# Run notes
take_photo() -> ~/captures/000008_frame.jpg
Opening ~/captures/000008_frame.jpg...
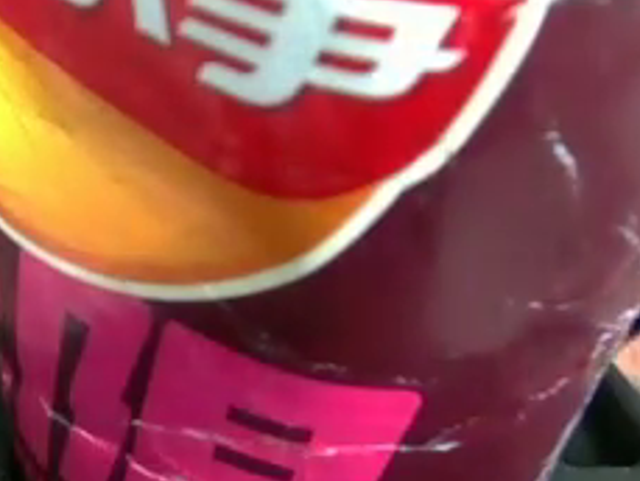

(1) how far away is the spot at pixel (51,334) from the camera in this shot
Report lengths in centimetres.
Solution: 6.6 centimeters.
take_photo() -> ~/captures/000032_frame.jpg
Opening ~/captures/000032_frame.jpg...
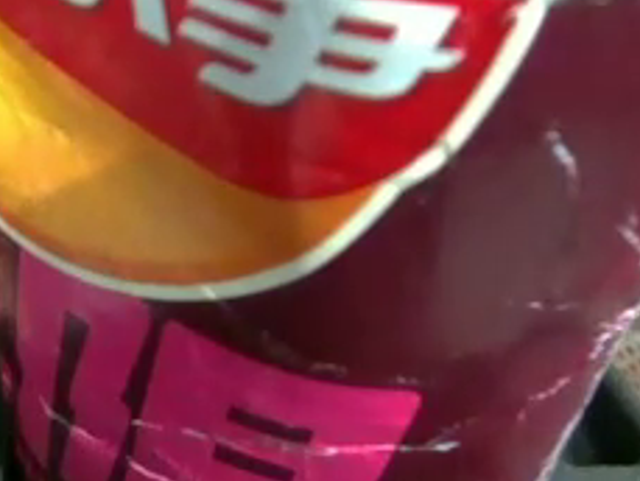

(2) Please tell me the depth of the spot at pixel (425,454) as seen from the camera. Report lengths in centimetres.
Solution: Looks like 7.0 centimeters.
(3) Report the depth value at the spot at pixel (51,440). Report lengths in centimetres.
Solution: 7.4 centimeters or so.
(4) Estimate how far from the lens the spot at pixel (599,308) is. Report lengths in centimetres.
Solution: 6.4 centimeters.
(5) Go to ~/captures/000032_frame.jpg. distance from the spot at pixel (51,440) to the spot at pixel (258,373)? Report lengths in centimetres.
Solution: I'd say 2.3 centimeters.
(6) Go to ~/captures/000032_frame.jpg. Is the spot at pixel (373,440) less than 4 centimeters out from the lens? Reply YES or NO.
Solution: NO
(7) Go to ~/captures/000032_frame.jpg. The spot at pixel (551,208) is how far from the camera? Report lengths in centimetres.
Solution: That's 5.6 centimeters.
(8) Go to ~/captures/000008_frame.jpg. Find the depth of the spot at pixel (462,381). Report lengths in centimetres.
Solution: The spot at pixel (462,381) sits about 6.5 centimeters away.
